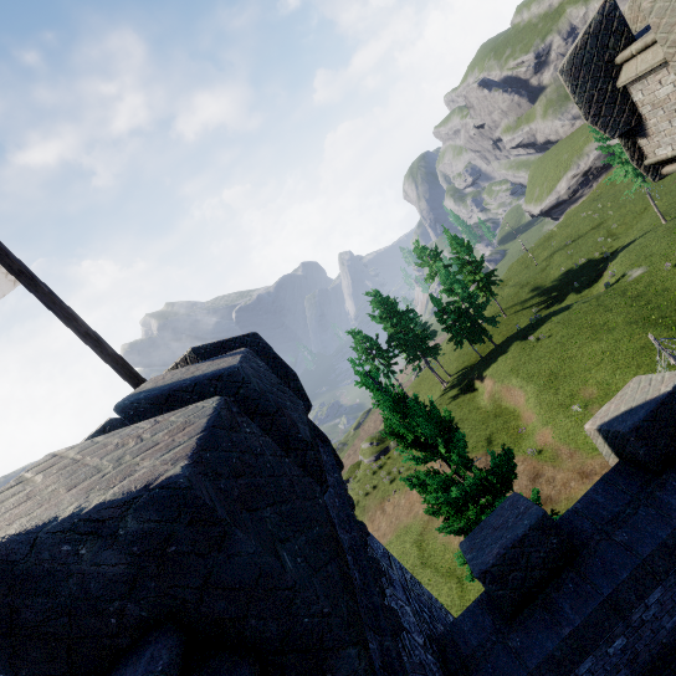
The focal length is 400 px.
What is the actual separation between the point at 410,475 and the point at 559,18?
95.1 m

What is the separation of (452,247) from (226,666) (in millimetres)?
46836

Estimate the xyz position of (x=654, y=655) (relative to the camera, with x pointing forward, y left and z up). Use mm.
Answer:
(5257, -4413, -4427)

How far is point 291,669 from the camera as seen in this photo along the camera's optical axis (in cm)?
209

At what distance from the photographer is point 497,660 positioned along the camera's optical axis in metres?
5.32

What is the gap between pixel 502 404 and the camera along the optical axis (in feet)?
109

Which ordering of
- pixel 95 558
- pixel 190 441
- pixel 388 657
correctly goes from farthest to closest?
pixel 388 657, pixel 190 441, pixel 95 558

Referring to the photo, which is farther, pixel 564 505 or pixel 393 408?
pixel 564 505

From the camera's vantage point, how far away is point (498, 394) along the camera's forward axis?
110 ft

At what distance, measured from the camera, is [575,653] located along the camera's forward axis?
503 centimetres

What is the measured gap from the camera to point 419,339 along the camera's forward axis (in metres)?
40.6

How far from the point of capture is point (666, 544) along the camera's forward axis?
503 cm

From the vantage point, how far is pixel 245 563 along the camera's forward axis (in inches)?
77.8

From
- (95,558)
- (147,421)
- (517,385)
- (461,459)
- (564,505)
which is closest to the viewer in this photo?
(95,558)

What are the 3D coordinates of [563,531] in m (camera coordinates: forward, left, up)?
(6.05, -3.57, -3.06)

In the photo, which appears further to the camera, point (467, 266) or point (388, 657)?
point (467, 266)

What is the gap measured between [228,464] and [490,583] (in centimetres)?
500

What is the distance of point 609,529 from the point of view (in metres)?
5.58

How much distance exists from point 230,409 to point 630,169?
44910mm

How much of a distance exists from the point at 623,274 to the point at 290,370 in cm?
3765

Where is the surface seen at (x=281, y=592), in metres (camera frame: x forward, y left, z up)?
(2.02, 0.28, -1.28)

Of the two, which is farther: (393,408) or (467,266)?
(467,266)

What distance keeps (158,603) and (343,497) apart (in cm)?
423
